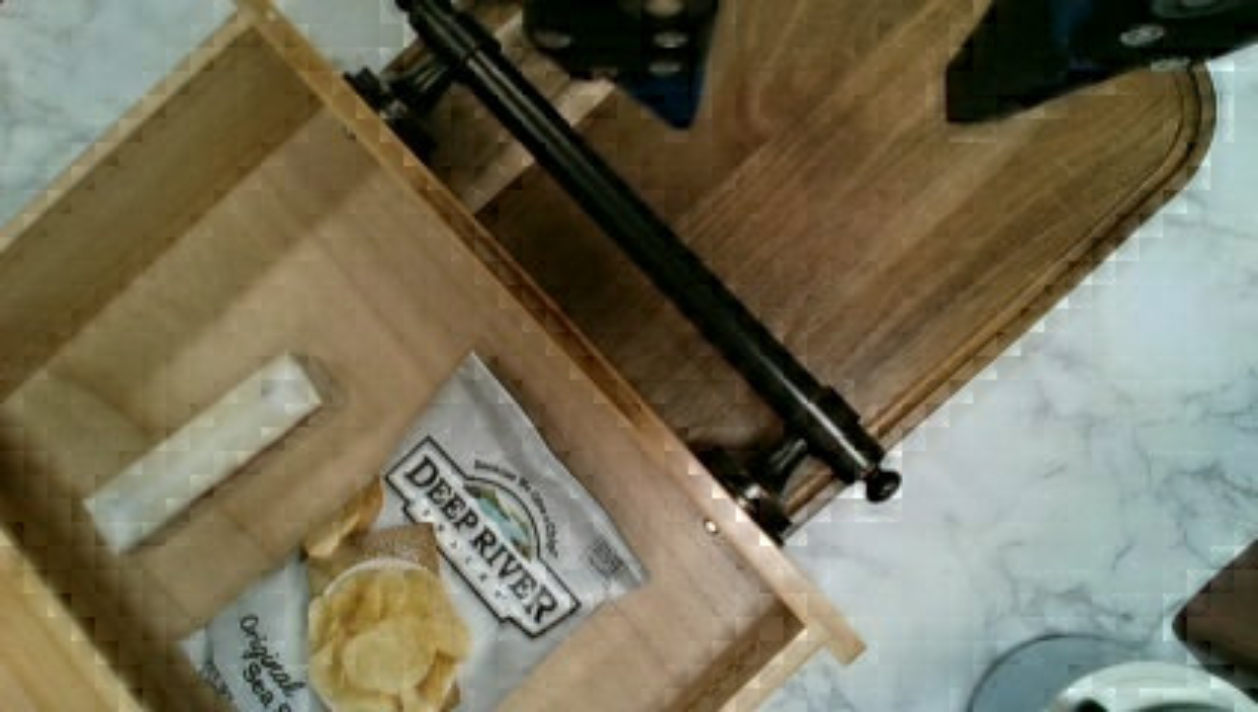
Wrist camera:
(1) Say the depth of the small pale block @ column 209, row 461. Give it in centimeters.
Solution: around 41 cm
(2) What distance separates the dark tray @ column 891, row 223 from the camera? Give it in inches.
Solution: around 18 in
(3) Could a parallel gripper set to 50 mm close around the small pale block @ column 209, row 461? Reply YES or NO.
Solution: YES
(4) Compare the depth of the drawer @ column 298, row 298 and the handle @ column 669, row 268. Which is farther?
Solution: the drawer
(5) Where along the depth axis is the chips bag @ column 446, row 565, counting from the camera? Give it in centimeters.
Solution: around 40 cm
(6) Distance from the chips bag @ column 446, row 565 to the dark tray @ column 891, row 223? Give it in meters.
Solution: around 0.26 m
